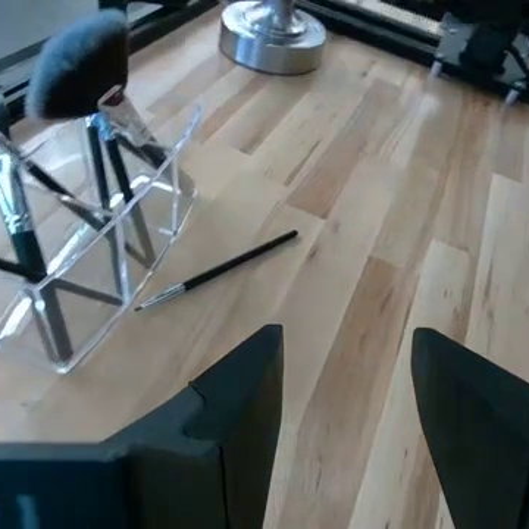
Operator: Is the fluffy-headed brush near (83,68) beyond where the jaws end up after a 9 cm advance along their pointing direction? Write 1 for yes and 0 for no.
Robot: 1
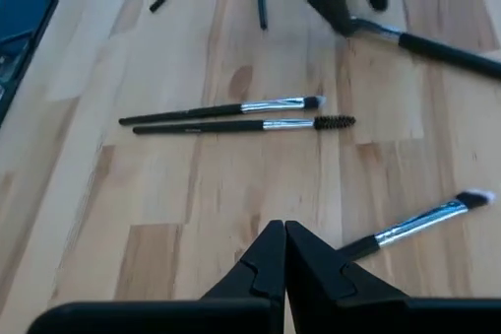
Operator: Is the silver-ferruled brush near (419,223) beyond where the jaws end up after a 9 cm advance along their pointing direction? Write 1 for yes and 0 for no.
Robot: 0
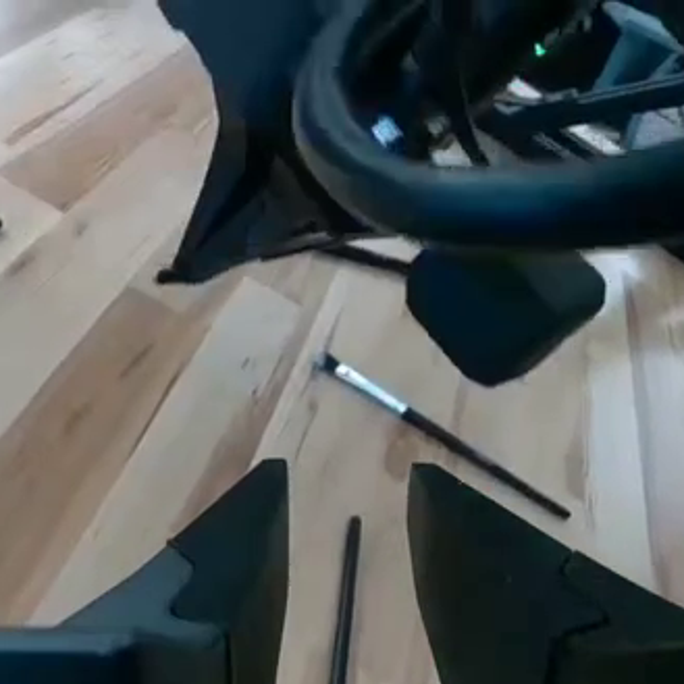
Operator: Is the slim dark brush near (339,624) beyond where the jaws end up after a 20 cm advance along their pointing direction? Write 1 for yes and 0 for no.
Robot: 0
